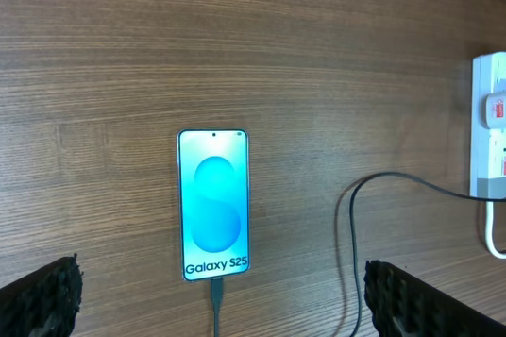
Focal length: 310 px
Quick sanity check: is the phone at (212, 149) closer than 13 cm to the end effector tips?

No.

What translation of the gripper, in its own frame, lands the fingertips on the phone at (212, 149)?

1.5 cm to the left / 4.2 cm down / 20.2 cm forward.

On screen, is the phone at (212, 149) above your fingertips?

Yes.

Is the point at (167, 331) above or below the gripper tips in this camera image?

Below.

